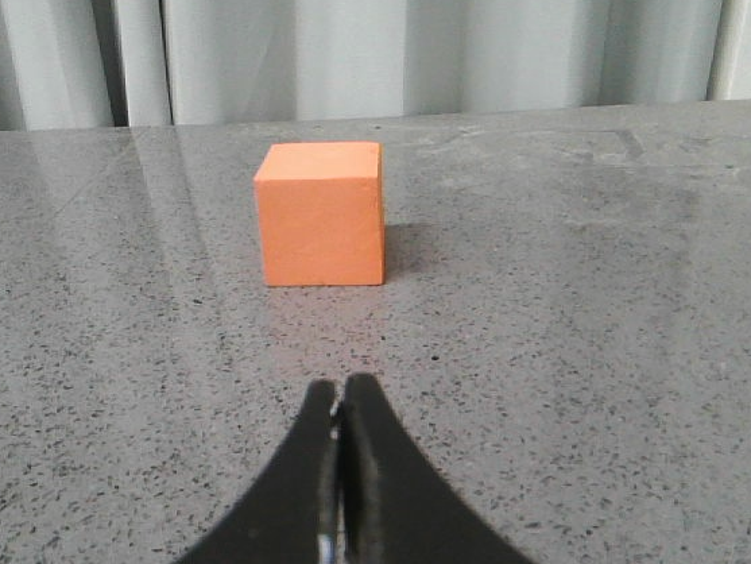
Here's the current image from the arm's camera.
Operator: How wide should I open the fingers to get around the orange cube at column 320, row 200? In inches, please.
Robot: around 2.4 inches
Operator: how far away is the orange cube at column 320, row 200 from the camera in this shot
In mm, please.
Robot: around 322 millimetres
